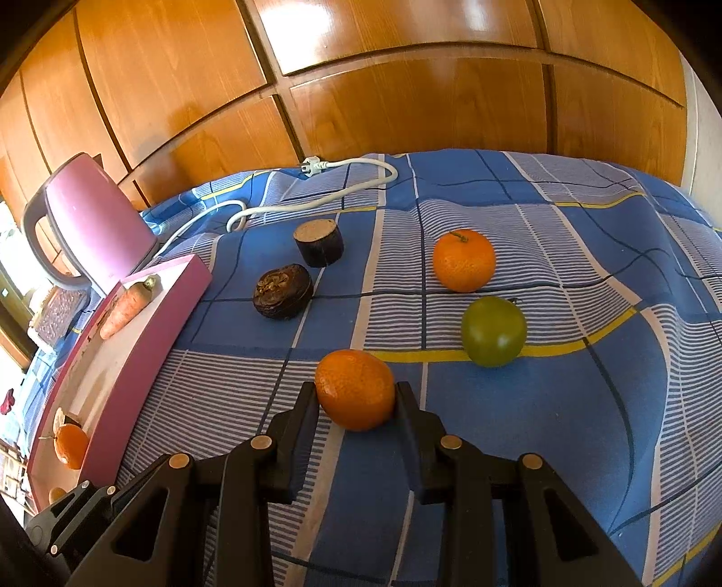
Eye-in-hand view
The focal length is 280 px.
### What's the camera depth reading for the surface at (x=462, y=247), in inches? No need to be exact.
6

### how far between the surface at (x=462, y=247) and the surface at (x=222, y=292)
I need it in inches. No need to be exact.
8

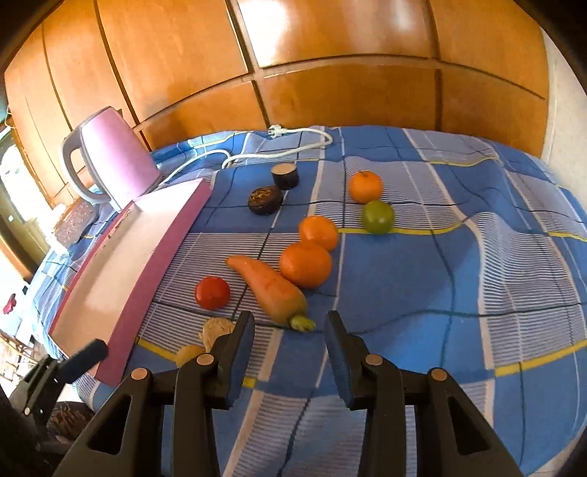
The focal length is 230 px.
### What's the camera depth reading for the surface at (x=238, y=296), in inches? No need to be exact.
8

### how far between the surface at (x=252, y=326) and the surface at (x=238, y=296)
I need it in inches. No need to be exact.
3

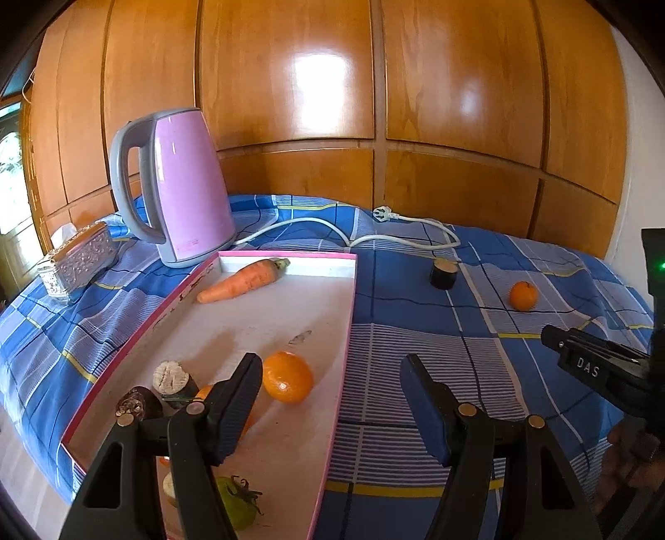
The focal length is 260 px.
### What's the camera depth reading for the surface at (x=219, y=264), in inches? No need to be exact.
12

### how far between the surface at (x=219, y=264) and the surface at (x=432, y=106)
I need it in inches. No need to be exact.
18

